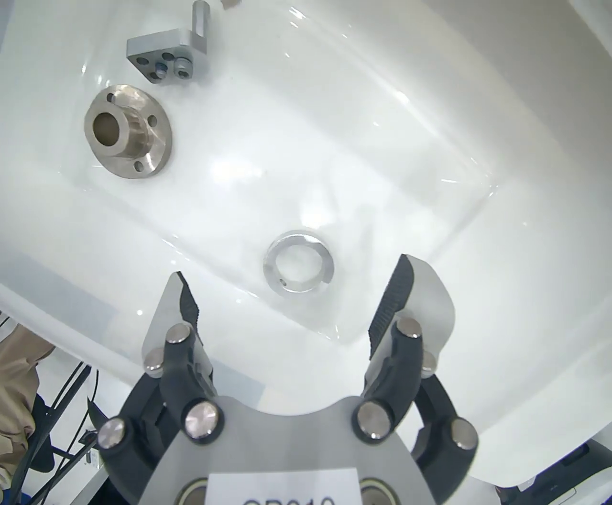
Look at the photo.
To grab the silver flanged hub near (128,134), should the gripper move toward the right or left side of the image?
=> Left.
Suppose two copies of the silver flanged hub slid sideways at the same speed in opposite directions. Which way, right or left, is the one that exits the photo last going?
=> Right.
